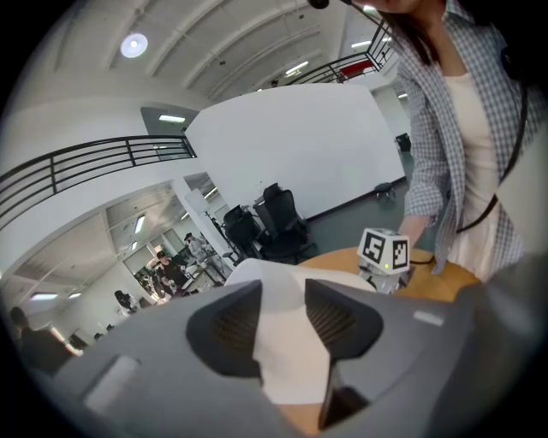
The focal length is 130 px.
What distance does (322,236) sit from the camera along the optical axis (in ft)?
6.991

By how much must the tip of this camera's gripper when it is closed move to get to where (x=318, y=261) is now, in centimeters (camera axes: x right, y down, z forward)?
(19.4, 16.8, 51.5)

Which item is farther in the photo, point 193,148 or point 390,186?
point 193,148

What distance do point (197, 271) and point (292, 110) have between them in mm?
3468

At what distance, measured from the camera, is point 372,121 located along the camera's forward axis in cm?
169.2

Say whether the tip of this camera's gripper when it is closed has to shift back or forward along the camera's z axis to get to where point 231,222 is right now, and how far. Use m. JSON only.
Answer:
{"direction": "forward", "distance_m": 1.376}

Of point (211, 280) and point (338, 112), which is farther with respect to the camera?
point (211, 280)

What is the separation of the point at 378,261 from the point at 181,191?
2.889m

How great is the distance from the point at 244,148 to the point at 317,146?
1420 millimetres

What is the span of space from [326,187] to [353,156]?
77.4cm

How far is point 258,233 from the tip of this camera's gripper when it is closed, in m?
1.743

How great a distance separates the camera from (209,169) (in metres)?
2.729

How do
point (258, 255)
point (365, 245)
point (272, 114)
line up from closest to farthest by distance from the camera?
1. point (365, 245)
2. point (258, 255)
3. point (272, 114)

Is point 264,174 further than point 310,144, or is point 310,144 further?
point 264,174

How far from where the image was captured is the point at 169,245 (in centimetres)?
460.0

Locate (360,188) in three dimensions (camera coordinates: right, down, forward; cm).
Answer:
(161.3, -58.5, 227.4)

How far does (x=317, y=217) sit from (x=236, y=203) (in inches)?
73.16

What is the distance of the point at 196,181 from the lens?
291.5cm

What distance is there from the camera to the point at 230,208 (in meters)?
3.040

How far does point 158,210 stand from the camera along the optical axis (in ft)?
9.235

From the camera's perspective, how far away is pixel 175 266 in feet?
6.451

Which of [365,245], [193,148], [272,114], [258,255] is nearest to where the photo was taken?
[365,245]

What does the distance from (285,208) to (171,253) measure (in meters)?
5.779

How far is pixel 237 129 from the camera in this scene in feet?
7.328

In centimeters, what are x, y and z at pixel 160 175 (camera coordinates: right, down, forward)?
(-213.0, -76.8, 179.0)

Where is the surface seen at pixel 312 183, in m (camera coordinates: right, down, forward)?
(0.675, -0.679, 2.428)

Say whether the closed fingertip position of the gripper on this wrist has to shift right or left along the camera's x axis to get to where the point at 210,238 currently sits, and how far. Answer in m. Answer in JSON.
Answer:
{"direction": "left", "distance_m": 1.380}
